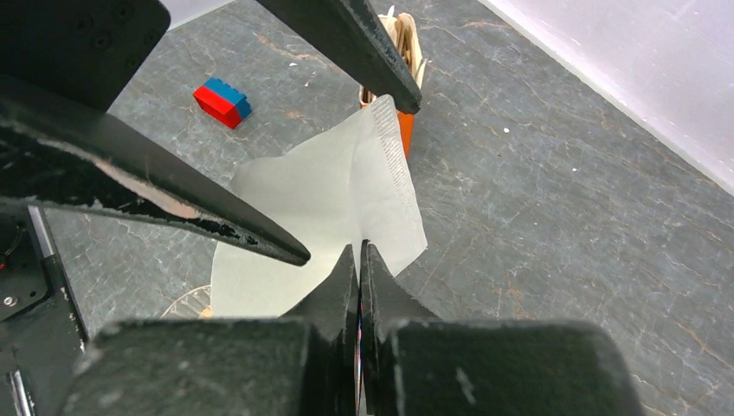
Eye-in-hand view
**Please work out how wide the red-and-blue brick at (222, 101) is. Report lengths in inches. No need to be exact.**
Looks like 2 inches.

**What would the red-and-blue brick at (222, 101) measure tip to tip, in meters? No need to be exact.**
Probably 0.07 meters.

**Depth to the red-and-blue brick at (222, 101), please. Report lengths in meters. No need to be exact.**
Depth: 0.49 meters.

